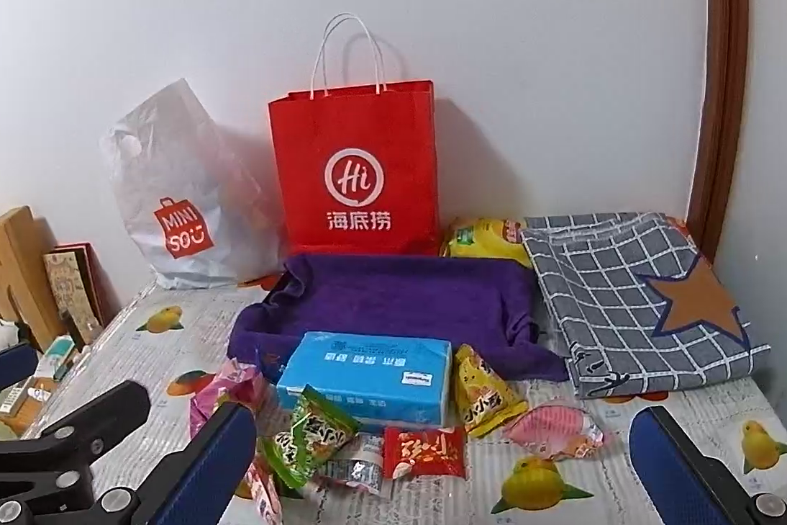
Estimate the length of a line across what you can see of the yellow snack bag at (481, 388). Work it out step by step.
Real size ≈ 5.2 cm
Opposite edges: (458, 411), (496, 374)
Size in pixels = √((496 - 458)² + (411 - 374)²) = 53 px
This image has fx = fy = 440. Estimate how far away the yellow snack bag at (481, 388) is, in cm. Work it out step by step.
Distance from the camera = focal length · real size / size in pixels = 440 · 5.2 / 53 = 43.2 cm
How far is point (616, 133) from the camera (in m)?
0.660
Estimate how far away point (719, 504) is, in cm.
6.5
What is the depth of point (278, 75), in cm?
61.7
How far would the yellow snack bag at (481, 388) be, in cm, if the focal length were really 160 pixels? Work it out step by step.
Distance from the camera = focal length · real size / size in pixels = 160 · 5.2 / 53 = 15.7 cm
